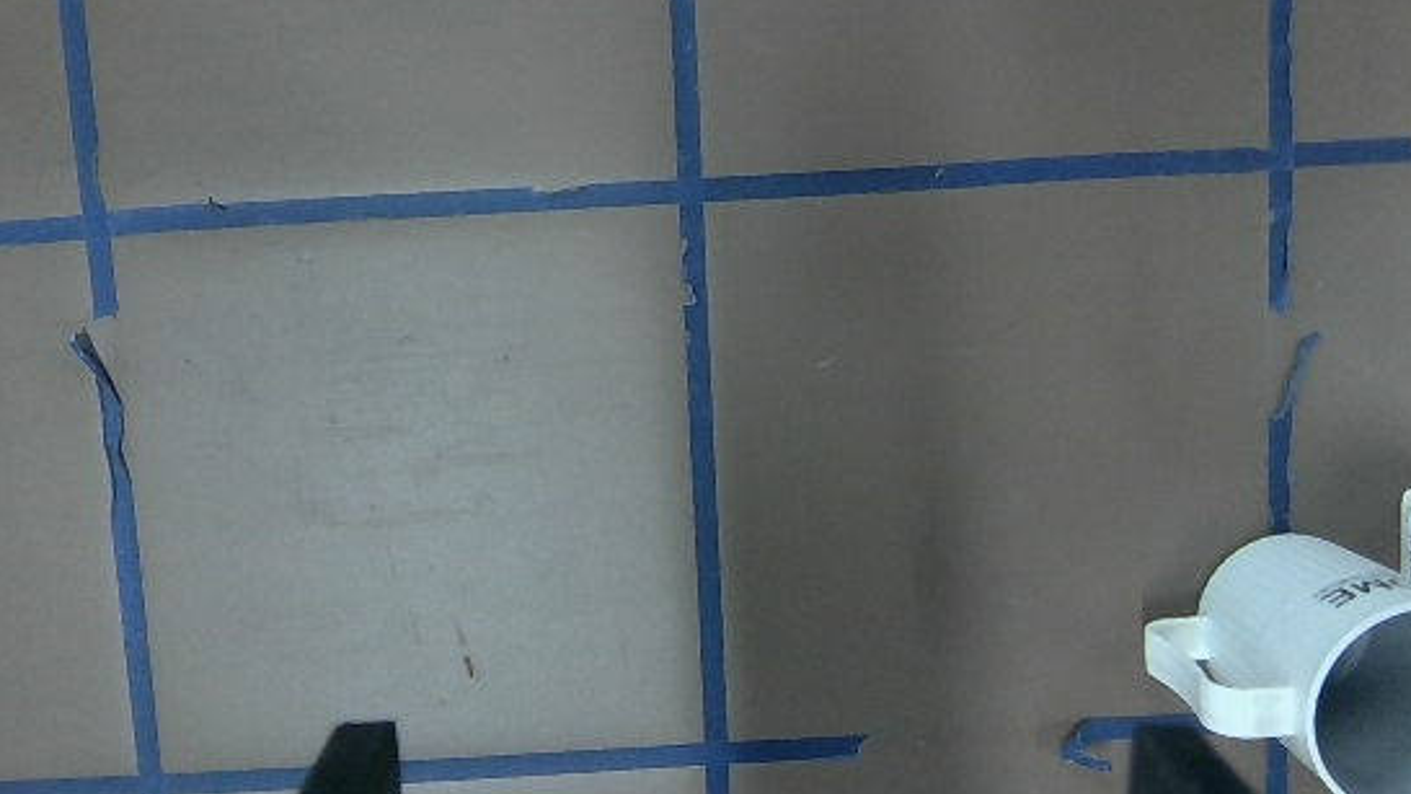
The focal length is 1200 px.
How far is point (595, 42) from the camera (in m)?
0.477
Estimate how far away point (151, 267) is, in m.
0.484
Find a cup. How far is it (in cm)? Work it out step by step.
Pixel: (1314, 647)
Edge pixels: (1297, 755), (1379, 568)
Span in the image = √((1379 − 1297)² + (755 − 568)²) = 204 px
Physical span ≈ 7.6 cm
Distance from the camera = focal length × physical span / span in the image = 1200 × 7.6 / 204 = 44.7 cm
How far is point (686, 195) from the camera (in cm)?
48.4
